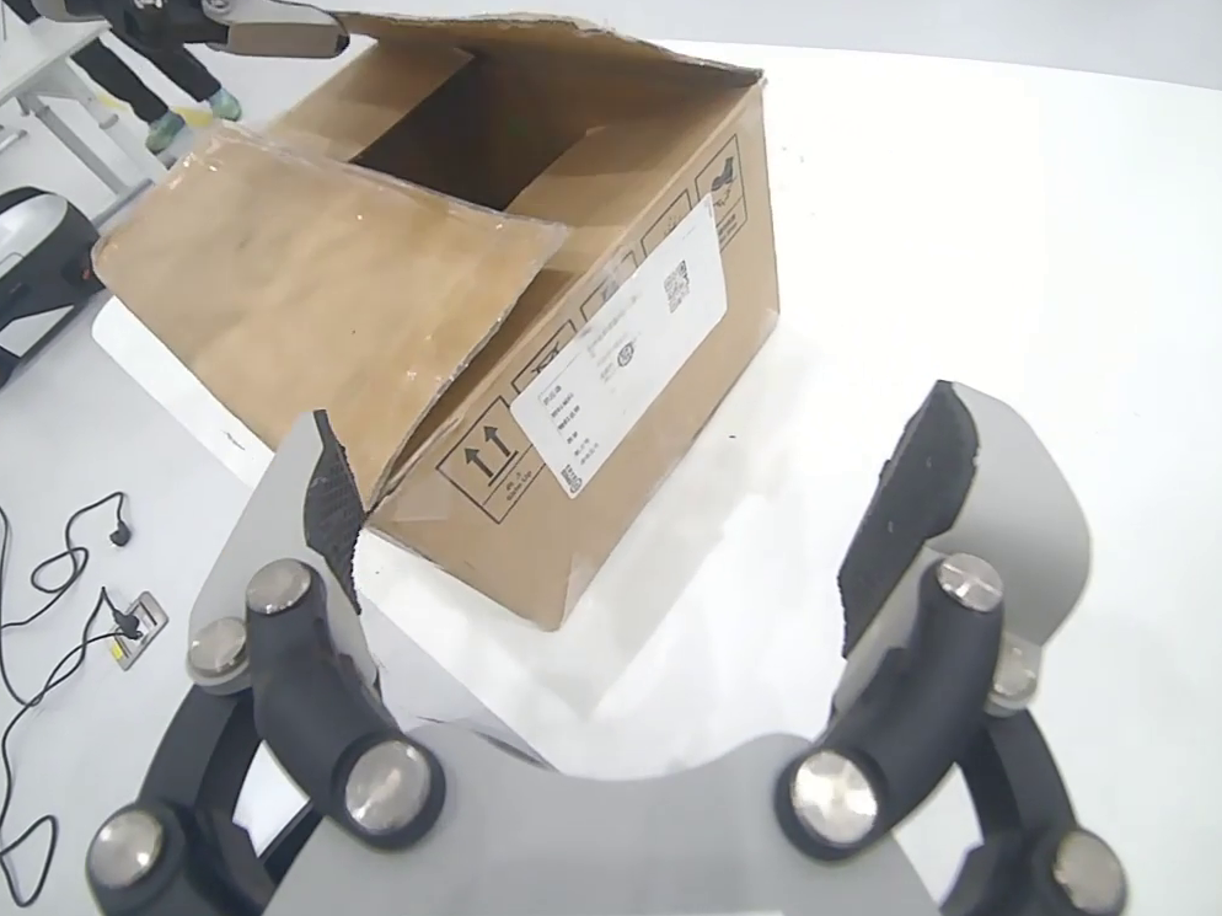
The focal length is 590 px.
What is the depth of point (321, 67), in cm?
250.4
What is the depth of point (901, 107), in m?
0.46
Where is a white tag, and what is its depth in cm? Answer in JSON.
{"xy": [610, 373], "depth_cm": 24.0}
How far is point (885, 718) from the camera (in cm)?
6.5
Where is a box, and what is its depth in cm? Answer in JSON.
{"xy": [516, 355], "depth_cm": 19.8}
